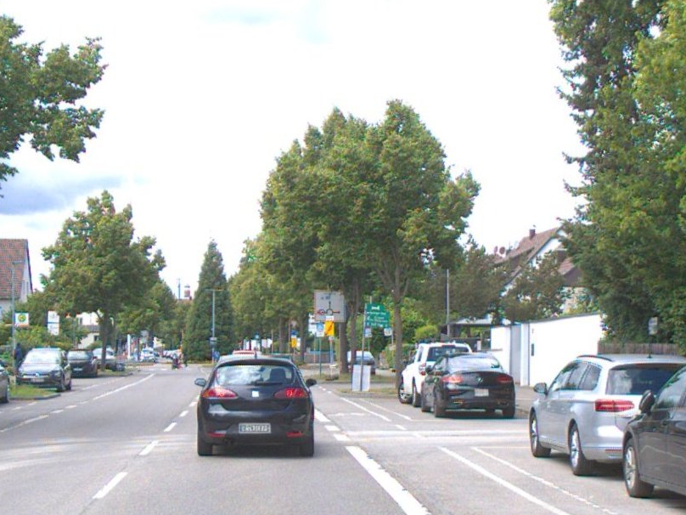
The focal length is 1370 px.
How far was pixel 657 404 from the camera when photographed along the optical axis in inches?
561

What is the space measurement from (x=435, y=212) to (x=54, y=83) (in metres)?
19.4

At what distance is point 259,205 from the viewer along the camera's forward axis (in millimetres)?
68831

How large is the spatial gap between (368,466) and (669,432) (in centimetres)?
550

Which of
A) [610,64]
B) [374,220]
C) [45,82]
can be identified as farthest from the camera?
[374,220]

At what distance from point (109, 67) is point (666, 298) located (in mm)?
12846

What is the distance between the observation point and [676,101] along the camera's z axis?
34.1 metres

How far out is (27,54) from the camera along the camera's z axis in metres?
28.9

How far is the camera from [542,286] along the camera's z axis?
60149 millimetres

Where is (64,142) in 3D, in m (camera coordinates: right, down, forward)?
(-5.73, -2.25, 28.20)

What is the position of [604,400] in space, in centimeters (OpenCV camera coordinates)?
(319, 166, 1669)

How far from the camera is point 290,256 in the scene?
63.8 metres

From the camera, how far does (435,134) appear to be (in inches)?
1847

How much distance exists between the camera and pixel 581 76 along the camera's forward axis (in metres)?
40.6

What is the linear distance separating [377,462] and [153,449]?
4216mm

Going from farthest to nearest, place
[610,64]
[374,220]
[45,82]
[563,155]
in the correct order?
[374,220] → [563,155] → [610,64] → [45,82]

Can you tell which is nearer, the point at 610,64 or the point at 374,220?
the point at 610,64

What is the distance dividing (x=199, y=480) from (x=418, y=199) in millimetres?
31268

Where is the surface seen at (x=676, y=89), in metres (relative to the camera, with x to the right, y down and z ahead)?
(7.10, -3.39, 29.72)

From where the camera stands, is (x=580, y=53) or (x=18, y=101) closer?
(x=18, y=101)

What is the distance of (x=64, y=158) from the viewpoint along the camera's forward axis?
2824cm

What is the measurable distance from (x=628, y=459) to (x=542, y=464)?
3767 mm

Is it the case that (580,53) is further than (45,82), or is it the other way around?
(580,53)
